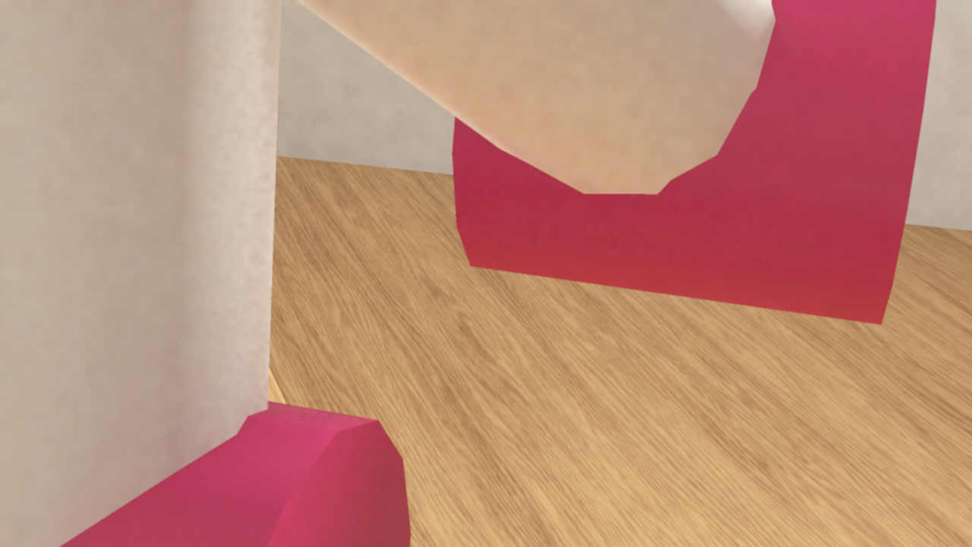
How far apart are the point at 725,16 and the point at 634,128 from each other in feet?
0.102

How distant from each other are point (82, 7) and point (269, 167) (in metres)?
0.048

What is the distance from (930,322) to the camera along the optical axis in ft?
7.165

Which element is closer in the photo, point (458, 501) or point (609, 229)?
point (609, 229)

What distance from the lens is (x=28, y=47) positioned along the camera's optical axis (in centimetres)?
17.8

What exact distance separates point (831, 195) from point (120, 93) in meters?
0.172

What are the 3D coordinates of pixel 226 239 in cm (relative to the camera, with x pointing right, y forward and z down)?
(-4.1, 20.5, -0.5)

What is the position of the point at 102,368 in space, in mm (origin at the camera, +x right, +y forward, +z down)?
(-57, 194, 14)

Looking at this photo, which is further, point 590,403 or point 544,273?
point 590,403

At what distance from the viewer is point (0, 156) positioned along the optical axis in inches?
7.13

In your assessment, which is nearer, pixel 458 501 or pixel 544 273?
pixel 544 273

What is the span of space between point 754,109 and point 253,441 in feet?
0.476

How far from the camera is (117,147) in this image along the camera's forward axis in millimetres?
187

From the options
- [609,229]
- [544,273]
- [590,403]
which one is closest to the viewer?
[609,229]

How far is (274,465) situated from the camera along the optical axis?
0.209 metres

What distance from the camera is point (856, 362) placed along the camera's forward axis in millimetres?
2052

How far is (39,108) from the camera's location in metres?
0.180

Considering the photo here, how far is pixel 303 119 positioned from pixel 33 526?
103.36 inches

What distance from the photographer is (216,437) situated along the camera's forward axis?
213 millimetres

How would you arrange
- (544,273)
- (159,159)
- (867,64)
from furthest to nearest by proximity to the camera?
(544,273) → (867,64) → (159,159)

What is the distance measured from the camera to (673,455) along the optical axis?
1795 millimetres

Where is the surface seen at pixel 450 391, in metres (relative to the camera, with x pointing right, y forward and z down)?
(-0.052, 1.935, 0.175)
